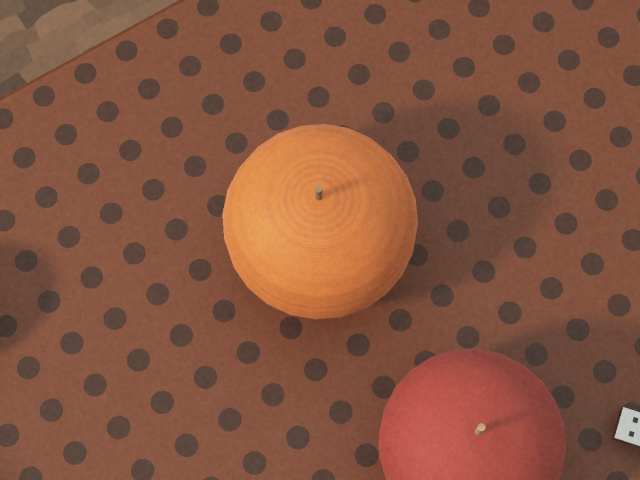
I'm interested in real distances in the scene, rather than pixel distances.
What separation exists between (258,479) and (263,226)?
0.099 meters

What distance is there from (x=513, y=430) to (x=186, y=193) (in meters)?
0.162

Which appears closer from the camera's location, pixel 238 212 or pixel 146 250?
pixel 238 212

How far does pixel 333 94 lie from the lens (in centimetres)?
59.2

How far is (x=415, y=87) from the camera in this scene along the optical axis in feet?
1.942

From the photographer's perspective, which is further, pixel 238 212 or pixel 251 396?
pixel 251 396

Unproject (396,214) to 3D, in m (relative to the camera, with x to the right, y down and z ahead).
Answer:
(0.026, -0.009, 0.524)

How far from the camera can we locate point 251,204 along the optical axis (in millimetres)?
522

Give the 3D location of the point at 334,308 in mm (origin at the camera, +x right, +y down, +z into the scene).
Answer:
(5, 24, 530)

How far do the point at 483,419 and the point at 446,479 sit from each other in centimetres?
2.3

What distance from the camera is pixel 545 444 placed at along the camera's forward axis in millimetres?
506

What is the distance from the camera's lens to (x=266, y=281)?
0.525 m

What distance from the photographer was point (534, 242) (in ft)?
1.890

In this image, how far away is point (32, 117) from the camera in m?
0.591

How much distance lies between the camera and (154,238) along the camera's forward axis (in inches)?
22.78

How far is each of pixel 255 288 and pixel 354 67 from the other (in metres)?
0.110

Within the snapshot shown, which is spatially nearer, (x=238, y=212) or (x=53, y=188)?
(x=238, y=212)

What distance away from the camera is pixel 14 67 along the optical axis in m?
1.407

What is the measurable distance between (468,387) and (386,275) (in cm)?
5.0

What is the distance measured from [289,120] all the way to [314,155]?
0.071 m

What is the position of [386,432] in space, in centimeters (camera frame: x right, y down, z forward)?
(2.3, 6.5, 51.7)
